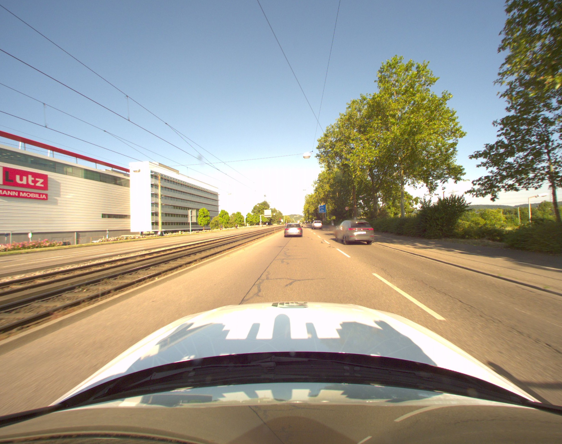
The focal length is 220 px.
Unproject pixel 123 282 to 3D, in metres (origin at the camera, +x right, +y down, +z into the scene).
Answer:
(-5.14, 1.96, 7.33)

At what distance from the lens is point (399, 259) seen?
870 cm

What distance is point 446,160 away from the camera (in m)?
18.9

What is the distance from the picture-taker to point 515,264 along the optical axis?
22.4 feet

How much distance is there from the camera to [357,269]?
694 cm

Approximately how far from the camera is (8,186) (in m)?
55.6

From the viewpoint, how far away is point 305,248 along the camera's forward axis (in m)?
12.3

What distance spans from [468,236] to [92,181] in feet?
327

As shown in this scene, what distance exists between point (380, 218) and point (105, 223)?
303 ft

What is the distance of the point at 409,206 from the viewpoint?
43.5 metres

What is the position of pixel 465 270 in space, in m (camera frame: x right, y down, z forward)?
(5.81, 1.51, 6.72)

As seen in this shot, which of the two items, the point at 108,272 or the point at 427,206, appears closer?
the point at 108,272

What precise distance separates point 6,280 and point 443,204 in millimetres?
22715

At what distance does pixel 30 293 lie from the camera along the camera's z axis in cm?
602

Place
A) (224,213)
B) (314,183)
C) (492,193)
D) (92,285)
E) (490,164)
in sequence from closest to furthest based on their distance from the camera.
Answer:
(92,285) < (490,164) < (492,193) < (314,183) < (224,213)

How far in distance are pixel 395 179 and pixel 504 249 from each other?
18569mm

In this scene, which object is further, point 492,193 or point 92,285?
point 492,193

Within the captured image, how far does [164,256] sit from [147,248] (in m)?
5.79

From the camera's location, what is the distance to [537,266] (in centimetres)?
653

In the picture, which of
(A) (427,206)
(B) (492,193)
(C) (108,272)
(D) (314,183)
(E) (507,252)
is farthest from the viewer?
(D) (314,183)

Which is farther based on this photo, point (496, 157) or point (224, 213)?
point (224, 213)

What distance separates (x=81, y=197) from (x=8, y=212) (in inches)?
716

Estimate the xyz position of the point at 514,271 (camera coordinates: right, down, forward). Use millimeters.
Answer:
(6674, 1410, 6065)
